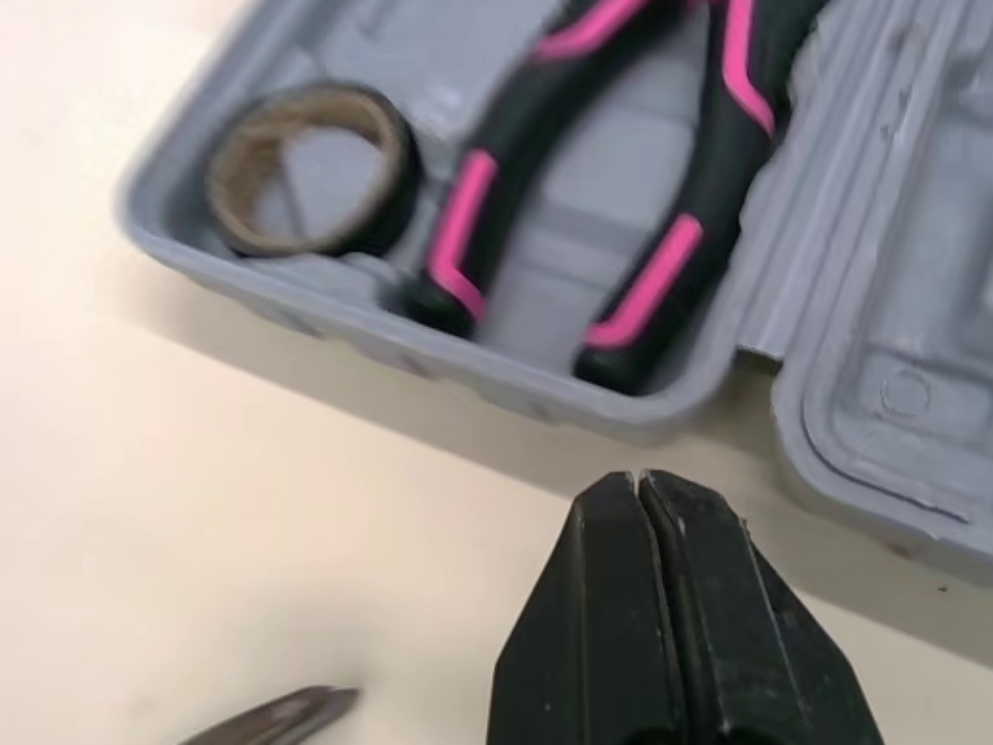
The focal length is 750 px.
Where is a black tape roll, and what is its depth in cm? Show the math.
Location: (247, 161)
Opposite edges: (206, 172), (420, 168)
Span in pixels = √((420 - 206)² + (172 - 168)²) = 214 px
Real span ≈ 4.4 cm
Depth = focal length × real span / span in pixels = 750 × 4.4 / 214 = 15.4 cm
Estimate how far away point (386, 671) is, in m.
0.122
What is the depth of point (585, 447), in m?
0.131
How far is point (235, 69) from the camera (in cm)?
15.2
